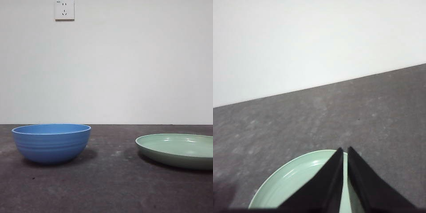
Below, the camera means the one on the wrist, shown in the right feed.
Prompt: Estimate the camera's range to the green plate at (294, 184).
Response: 376 mm

Prompt: The green plate at (294, 184) left of the gripper?
Response: yes

Prompt: From the hand camera, give the green plate at (294, 184)'s vertical offset from the gripper centerline.
Response: 201 mm down

